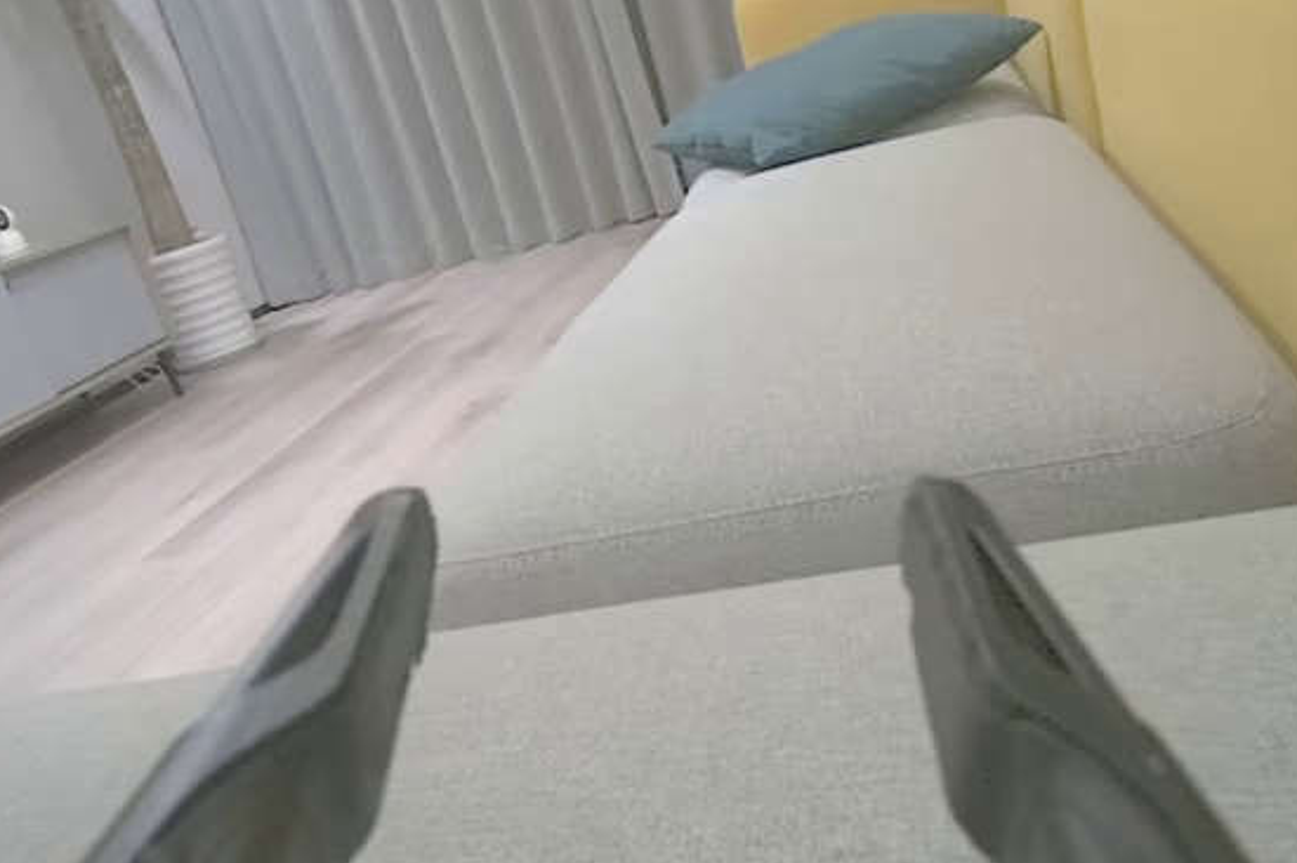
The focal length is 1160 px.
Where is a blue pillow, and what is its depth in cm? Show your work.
Pixel: (876, 71)
Endpoints: (686, 162), (1006, 16)
Apparent size = sqrt((1006 - 686)^2 + (162 - 16)^2) = 352 px
Real size ≈ 52.4 cm
Depth = focal length * real size / apparent size = 1160 * 52.4 / 352 = 172.7 cm
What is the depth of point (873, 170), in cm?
138.9
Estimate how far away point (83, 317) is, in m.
2.939
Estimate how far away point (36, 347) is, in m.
2.782
